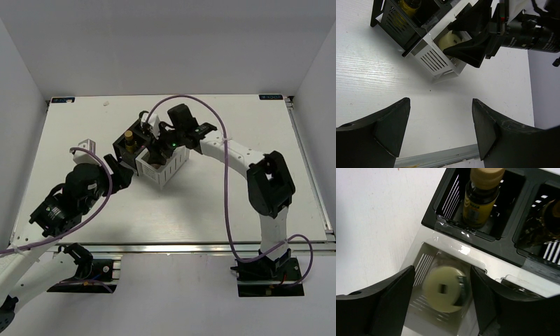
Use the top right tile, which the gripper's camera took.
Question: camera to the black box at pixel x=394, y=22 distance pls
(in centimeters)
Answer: Close to 29.3cm.

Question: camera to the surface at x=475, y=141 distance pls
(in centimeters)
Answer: Close to 46.7cm.

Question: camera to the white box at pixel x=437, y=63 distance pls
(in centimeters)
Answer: Close to 31.7cm.

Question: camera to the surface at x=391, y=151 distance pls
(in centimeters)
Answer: Close to 10.1cm.

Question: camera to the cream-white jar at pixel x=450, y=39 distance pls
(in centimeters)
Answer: Close to 28.8cm.

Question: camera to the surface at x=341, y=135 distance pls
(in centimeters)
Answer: Close to 5.3cm.

